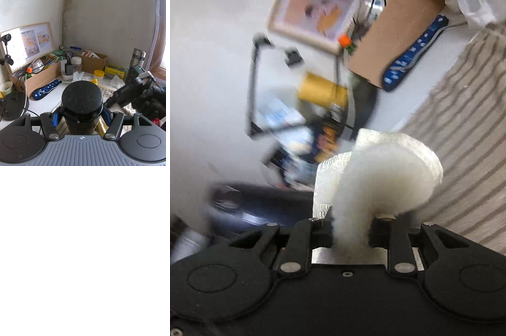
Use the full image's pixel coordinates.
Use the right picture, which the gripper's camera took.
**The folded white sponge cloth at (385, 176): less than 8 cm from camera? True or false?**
false

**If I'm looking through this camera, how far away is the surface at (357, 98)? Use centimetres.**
44.1 cm

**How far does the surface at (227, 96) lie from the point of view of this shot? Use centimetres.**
58.1 cm

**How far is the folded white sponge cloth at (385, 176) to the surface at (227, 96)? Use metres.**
0.692 m

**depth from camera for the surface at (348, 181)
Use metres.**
0.116 m

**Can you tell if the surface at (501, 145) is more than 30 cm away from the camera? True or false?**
false

